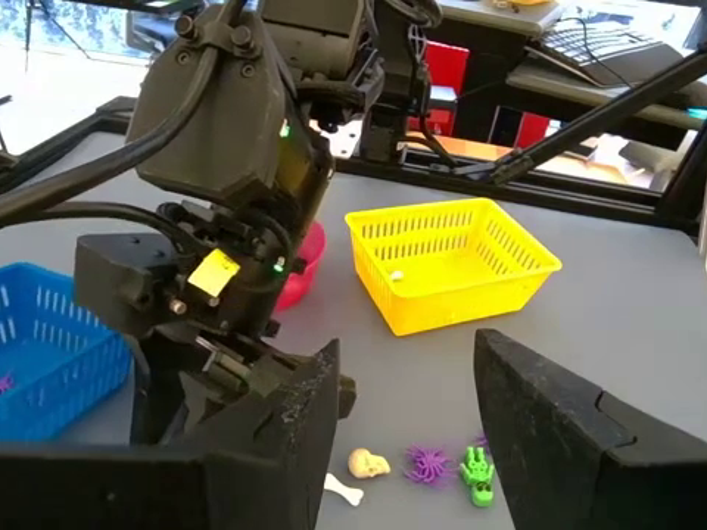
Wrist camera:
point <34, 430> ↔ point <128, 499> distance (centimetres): 28
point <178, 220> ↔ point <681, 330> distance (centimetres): 44
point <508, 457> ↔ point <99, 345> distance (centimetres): 27
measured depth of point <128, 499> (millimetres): 36
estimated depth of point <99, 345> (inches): 11
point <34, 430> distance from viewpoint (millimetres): 255
